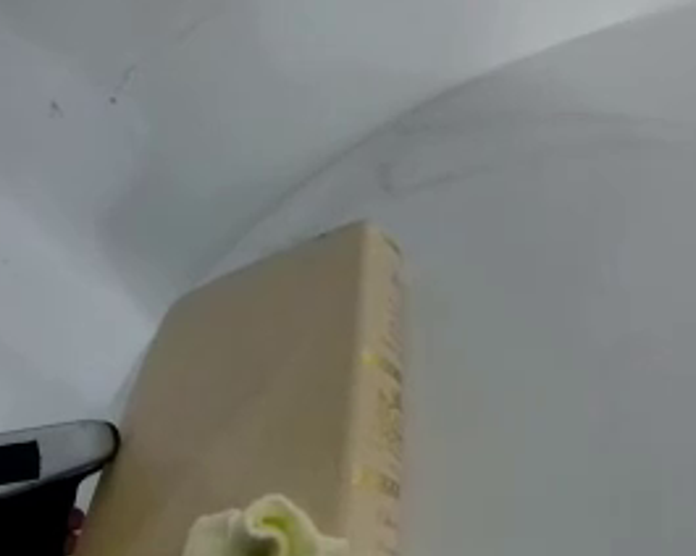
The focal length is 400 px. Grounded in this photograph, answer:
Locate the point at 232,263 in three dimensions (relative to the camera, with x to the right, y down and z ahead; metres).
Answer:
(-0.109, -0.016, 0.370)

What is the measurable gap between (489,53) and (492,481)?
0.39 meters

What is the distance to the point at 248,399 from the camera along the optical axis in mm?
164

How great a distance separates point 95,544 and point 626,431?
0.803 ft

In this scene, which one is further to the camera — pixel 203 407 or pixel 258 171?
pixel 258 171

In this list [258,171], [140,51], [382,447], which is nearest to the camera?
[382,447]

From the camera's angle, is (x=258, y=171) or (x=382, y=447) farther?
(x=258, y=171)

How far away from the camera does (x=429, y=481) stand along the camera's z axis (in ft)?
0.48

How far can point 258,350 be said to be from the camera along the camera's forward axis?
0.18 meters

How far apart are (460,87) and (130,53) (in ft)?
1.03

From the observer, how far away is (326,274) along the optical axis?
0.20m

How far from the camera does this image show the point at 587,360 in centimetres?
15.3

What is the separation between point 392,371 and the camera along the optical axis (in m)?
0.16

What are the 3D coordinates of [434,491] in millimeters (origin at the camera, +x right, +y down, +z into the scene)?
(37, 83, 142)

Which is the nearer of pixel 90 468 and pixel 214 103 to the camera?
pixel 90 468

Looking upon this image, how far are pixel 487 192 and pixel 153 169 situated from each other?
1.126 feet

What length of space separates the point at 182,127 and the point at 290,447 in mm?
367

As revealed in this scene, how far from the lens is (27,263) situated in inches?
18.03

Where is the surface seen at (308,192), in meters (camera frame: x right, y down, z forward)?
(-0.037, -0.083, 0.390)

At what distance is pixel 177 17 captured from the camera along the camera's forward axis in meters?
0.33

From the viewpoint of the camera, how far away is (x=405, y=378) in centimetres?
17.0

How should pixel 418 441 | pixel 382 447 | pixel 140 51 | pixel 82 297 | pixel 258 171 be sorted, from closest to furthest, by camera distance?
1. pixel 382 447
2. pixel 418 441
3. pixel 140 51
4. pixel 258 171
5. pixel 82 297

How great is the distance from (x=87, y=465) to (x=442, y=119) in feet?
1.24
